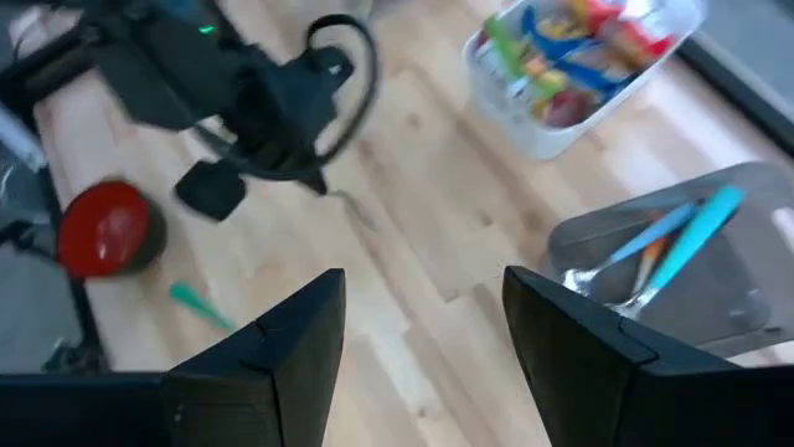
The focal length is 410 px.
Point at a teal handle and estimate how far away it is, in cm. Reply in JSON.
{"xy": [723, 203], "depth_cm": 34.7}
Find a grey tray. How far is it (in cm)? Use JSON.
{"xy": [723, 306], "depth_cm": 36.7}
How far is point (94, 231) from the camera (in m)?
0.458
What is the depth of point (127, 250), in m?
0.464
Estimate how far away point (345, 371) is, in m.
0.410
